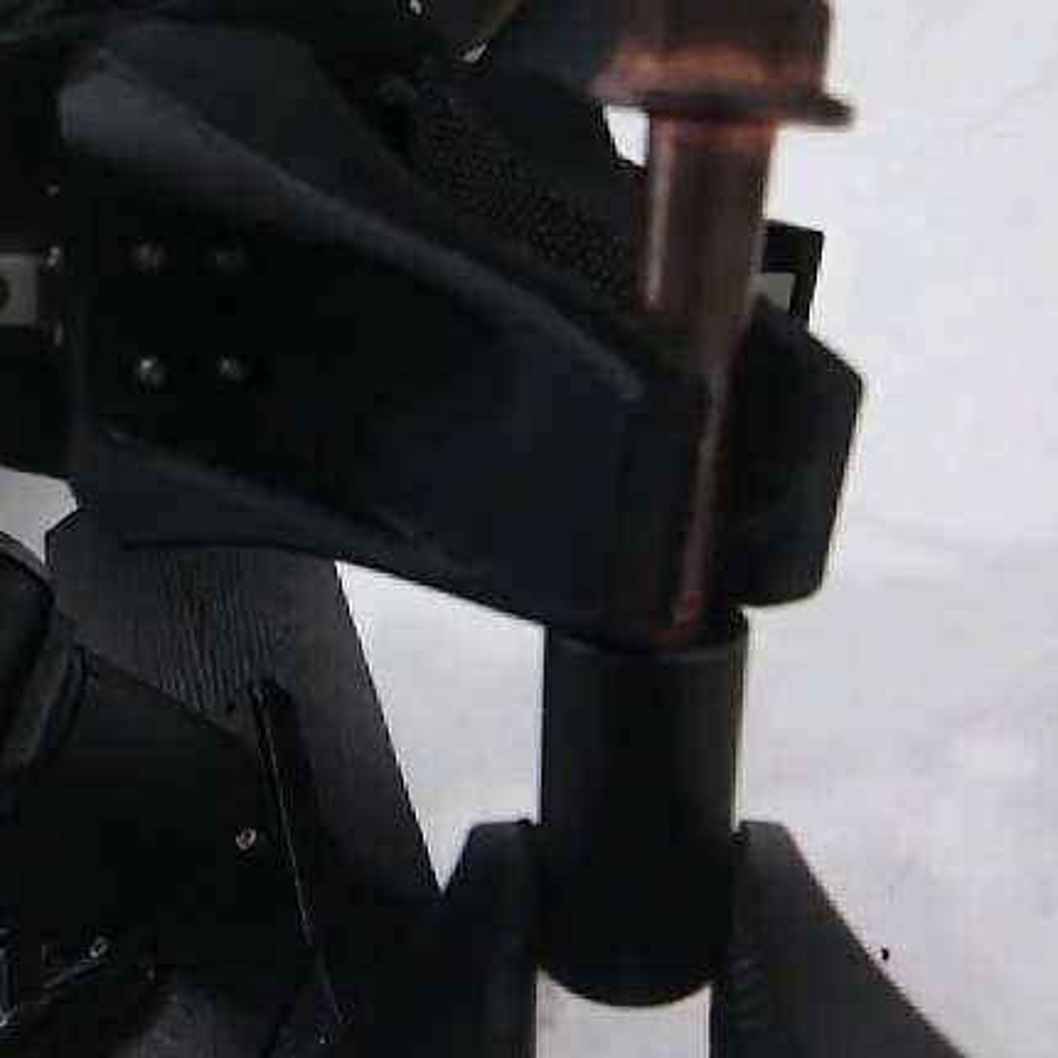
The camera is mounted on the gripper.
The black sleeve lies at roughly 0.099 m from the camera.
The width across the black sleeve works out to 0.017 m.
